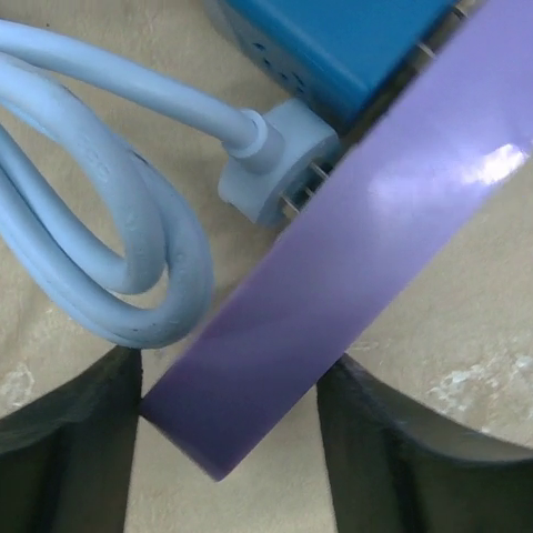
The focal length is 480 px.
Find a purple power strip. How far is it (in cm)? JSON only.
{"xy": [531, 52], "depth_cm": 9.1}
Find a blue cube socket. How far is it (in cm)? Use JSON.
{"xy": [331, 47], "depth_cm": 10.8}
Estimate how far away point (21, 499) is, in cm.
6.1
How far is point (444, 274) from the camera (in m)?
0.165
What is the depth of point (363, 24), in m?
0.107
